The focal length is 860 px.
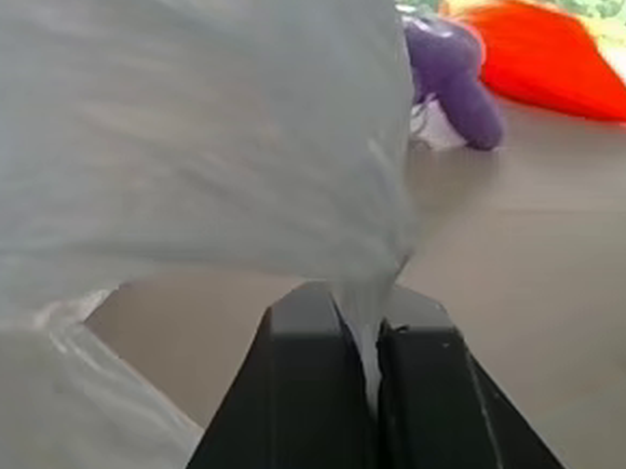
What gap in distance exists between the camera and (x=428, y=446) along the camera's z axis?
0.224 ft

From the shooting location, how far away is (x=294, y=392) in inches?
2.84

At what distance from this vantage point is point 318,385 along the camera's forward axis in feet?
0.241

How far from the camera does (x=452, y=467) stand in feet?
0.220

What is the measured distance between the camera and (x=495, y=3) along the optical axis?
623 mm

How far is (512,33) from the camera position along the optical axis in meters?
0.600
